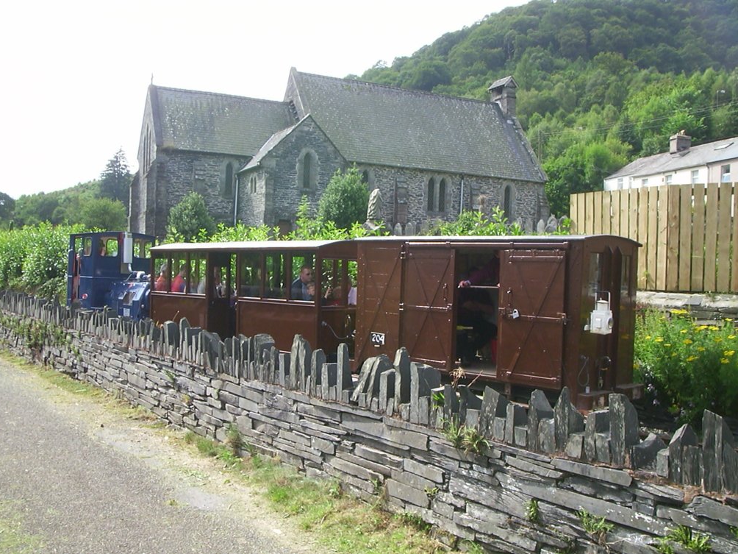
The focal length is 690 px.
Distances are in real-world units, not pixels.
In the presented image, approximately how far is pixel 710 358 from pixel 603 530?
4.32 m

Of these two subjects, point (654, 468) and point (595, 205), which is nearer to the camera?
point (654, 468)

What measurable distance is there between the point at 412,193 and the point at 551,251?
34650 mm

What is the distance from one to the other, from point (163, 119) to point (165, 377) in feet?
106

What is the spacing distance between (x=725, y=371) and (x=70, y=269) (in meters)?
15.9

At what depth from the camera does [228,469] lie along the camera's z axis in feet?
26.0

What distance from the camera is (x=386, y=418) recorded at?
6.15 m

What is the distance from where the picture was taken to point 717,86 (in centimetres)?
7879

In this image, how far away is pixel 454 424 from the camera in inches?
214

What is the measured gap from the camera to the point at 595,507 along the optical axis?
446cm

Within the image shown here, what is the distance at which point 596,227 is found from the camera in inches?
510

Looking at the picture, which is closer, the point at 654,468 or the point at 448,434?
the point at 654,468

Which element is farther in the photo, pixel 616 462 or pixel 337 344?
pixel 337 344

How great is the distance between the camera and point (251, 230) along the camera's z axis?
20.3 meters

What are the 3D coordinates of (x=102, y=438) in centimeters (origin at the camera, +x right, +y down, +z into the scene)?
(-358, 217, 939)

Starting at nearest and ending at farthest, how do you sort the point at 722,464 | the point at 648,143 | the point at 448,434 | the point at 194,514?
the point at 722,464 → the point at 448,434 → the point at 194,514 → the point at 648,143

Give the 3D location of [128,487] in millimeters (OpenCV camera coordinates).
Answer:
(-2532, 2212, 7340)

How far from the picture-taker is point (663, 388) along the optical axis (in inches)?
334

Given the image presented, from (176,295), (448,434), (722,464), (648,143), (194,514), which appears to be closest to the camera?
(722,464)

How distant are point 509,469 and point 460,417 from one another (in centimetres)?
59

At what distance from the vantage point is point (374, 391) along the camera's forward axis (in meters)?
6.41

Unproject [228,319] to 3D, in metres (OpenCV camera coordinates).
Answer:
(-2.44, 0.74, 12.05)

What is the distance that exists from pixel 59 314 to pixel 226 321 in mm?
4898
